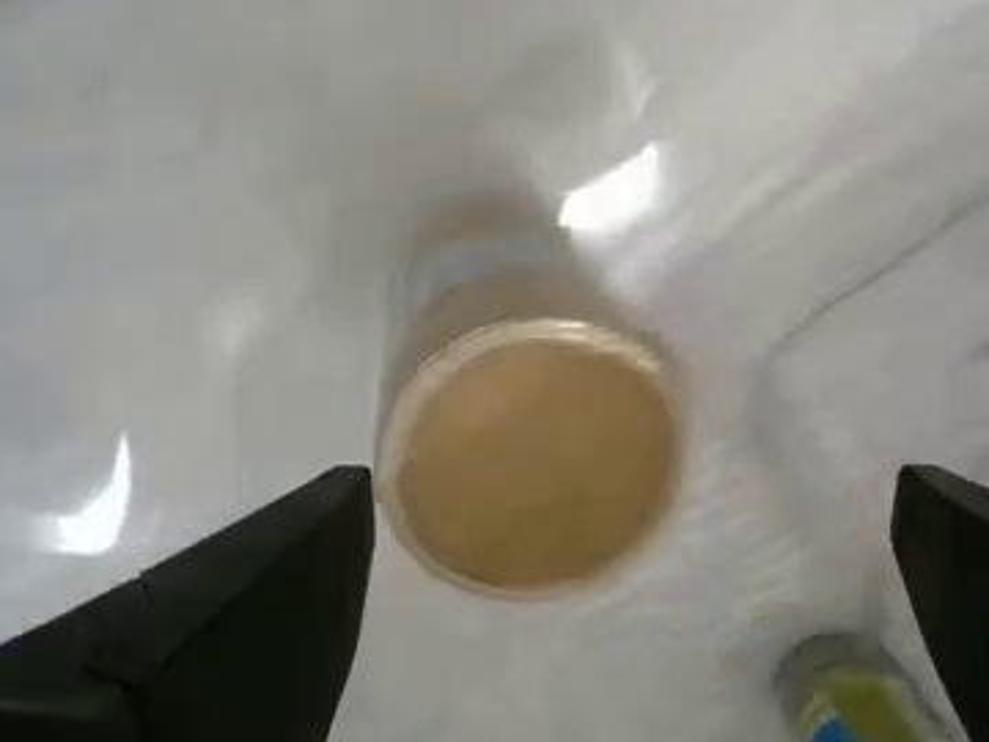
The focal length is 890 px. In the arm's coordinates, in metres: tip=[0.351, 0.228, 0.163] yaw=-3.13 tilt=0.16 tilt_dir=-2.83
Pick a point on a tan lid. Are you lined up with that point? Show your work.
Tan lid: pixel (528, 454)
Where the gripper would land: (572, 372)
Gap right in the image: about -0.008 m
Gap up in the image: about -0.016 m
Image right, in the arm's axes = (cos(yaw), sin(yaw)) = (cos(-3.13), sin(-3.13)) = (-1.000, -0.012)
Image up, in the arm's axes = (-sin(yaw), cos(yaw)) = (0.012, -1.000)
Move = gap right * image right + gap up * image up = -0.008 * (-1.000, -0.012) + (-0.016) * (0.012, -1.000) = (0.008, 0.016) m
New position = tip + move = (0.351, 0.228) + (0.008, 0.016) = (0.359, 0.244) m
Distance to move = sqrt(0.008^2 + 0.016^2) = 0.018 m
Lined up (within 0.02 m)? 0.018 < 0.02, so yes
